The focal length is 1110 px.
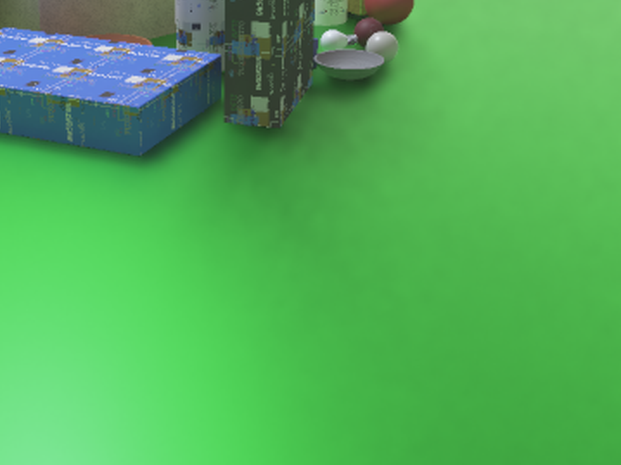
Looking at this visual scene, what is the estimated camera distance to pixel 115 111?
1.08 meters

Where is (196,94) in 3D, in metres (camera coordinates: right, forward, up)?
(-0.123, 1.196, 0.150)

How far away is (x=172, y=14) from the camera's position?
1498 mm

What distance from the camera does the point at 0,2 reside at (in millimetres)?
1389

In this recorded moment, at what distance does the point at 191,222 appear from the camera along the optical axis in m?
0.96

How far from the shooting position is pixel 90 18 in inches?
55.01

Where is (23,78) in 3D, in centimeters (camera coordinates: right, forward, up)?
(-30.1, 114.3, 16.2)

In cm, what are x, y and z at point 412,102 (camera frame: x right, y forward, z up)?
(11.4, 126.8, 14.6)

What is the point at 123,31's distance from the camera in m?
1.45

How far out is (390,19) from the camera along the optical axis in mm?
1551

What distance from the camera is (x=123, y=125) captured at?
3.561 ft

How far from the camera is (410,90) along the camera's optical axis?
51.49 inches

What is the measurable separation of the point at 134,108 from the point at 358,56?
395 mm
